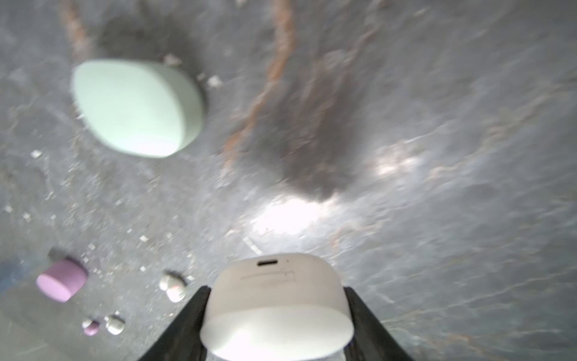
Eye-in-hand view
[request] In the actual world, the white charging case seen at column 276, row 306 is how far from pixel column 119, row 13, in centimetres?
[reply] 14.1 cm
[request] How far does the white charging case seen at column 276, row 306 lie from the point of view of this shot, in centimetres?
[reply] 6.7 cm
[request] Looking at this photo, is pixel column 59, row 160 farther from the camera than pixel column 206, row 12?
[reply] Yes
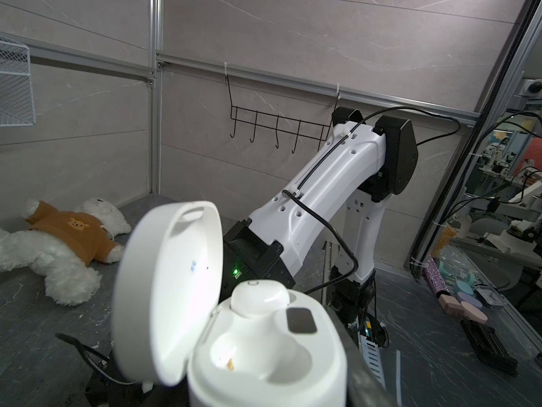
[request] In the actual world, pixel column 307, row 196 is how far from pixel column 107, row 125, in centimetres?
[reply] 75.0 cm
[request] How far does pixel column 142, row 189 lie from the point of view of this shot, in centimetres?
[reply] 91.2 cm
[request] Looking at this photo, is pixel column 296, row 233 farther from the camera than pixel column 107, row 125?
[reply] No
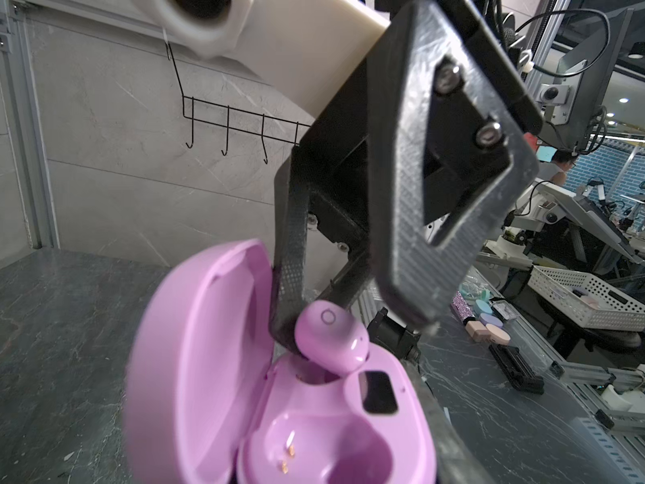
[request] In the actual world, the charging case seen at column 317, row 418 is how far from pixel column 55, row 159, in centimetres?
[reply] 86.2 cm
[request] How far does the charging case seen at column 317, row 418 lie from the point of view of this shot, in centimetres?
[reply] 6.2 cm
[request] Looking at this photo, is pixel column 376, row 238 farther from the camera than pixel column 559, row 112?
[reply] No
